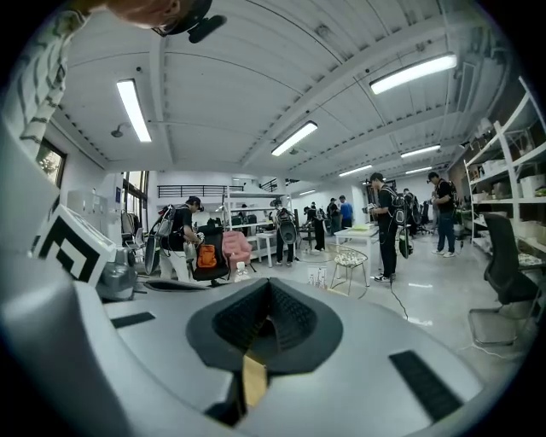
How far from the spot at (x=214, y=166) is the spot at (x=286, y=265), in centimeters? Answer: 321.4 centimeters
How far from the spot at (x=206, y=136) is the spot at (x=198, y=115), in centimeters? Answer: 59.0 centimeters
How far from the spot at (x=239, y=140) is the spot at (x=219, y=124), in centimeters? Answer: 64.7 centimeters
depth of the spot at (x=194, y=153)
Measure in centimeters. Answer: 274.2 centimeters
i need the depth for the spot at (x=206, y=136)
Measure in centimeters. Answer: 221.8 centimeters
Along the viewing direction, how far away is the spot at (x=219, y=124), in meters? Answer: 1.969 meters
